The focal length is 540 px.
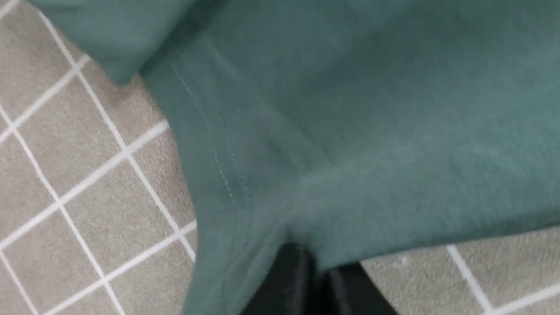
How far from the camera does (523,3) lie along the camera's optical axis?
154 millimetres

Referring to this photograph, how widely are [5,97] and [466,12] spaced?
197 mm

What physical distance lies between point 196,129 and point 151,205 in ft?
0.139

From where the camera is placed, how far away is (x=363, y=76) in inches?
6.94

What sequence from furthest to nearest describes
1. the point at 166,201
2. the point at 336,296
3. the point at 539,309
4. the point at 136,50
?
the point at 166,201 → the point at 136,50 → the point at 539,309 → the point at 336,296

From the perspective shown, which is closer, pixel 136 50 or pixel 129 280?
pixel 136 50

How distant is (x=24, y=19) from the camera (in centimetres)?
23.1

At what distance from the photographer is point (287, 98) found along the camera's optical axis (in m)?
0.189

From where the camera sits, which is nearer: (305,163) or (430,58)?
(430,58)

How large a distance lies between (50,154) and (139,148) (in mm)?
48

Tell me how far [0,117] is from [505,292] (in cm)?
22.2

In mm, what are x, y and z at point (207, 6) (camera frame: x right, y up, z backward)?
(-26, 54, -195)

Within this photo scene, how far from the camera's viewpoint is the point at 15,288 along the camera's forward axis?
27.0 centimetres

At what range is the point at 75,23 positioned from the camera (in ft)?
0.649

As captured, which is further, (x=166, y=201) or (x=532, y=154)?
(x=166, y=201)

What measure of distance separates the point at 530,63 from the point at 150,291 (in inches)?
6.91

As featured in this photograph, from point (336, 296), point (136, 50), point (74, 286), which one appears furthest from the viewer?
point (74, 286)

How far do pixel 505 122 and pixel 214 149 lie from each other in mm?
103

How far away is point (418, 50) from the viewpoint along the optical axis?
0.551 feet

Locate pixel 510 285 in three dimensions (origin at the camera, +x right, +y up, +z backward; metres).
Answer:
(0.076, -0.042, -0.176)

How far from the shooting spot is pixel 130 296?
24.3 cm

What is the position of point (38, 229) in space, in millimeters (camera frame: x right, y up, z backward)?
(-111, -33, -256)

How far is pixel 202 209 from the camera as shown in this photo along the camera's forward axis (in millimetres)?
213
